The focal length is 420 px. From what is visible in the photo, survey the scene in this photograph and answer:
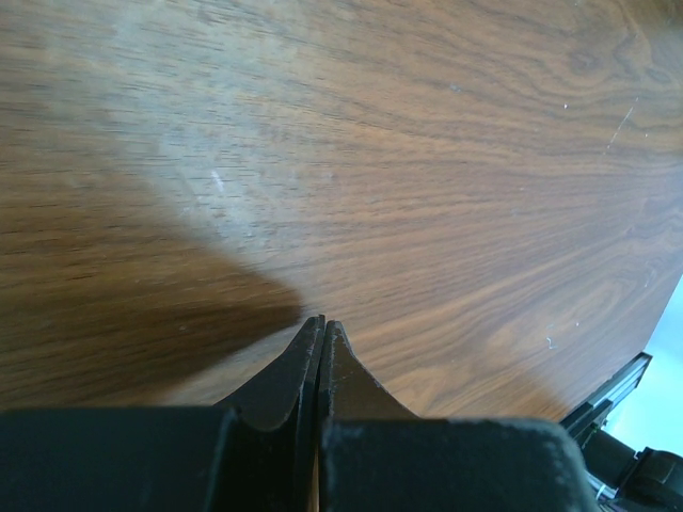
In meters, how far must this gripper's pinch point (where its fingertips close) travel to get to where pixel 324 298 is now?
0.02

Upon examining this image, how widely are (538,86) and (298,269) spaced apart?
148mm

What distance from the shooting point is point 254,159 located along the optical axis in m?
0.12

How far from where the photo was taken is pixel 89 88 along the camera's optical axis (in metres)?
0.09

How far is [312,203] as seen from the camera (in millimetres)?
139

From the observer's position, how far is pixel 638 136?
30.7cm

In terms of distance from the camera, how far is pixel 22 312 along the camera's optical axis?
0.319 ft

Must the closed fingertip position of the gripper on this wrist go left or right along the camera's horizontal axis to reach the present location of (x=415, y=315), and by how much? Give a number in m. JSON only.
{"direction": "right", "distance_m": 0.042}

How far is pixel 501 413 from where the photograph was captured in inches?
13.97

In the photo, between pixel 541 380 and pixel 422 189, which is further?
pixel 541 380

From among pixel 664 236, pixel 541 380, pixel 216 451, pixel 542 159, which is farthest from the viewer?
pixel 664 236

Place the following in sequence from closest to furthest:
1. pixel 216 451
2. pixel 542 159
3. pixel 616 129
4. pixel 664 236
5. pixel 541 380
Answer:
pixel 216 451 → pixel 542 159 → pixel 616 129 → pixel 541 380 → pixel 664 236

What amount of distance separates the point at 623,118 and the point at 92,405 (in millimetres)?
334

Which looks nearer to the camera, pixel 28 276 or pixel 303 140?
pixel 28 276

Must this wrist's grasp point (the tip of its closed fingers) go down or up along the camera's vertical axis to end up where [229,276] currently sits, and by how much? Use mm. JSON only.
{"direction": "up", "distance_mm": 19}

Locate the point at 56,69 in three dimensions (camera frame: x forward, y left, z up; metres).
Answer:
(0.084, 0.060, 0.039)

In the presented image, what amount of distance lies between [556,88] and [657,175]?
24.6 cm

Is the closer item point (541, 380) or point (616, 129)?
point (616, 129)

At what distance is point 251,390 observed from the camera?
8.4cm

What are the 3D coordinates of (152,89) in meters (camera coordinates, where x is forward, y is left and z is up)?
(0.097, 0.046, 0.040)

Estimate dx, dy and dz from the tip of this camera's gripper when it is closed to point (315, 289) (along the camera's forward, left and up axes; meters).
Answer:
(0.007, 0.004, 0.013)

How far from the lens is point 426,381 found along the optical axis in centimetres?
24.3

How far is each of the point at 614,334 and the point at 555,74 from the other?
0.44 meters

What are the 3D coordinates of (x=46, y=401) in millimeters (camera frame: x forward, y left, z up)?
(109, 80, -38)

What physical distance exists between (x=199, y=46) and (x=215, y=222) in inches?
1.79

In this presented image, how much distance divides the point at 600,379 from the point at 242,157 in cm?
63.6

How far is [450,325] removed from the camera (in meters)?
0.23
